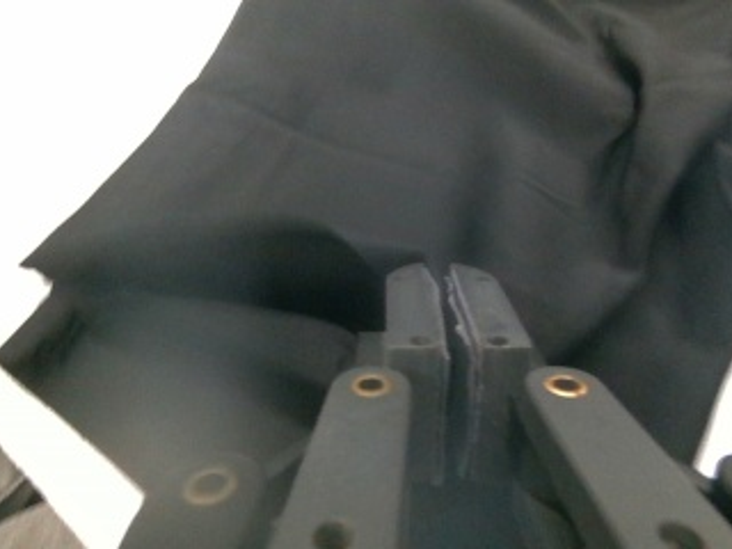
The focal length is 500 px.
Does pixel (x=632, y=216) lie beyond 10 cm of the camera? Yes.
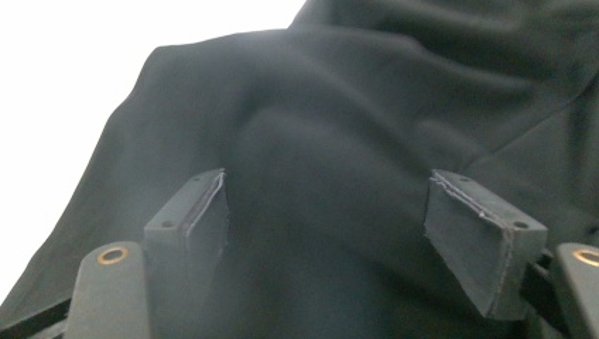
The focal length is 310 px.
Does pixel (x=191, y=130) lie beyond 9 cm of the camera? Yes.
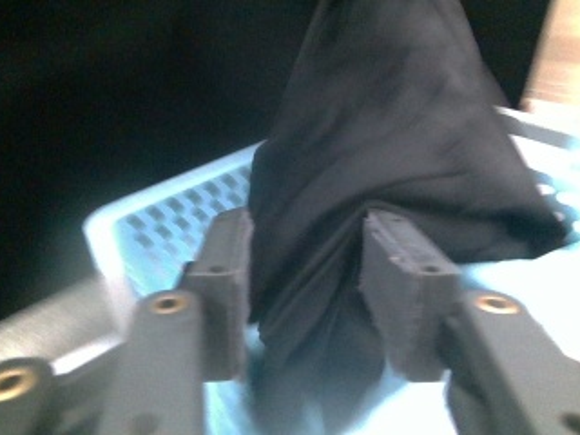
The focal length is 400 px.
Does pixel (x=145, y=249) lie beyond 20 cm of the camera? Yes.
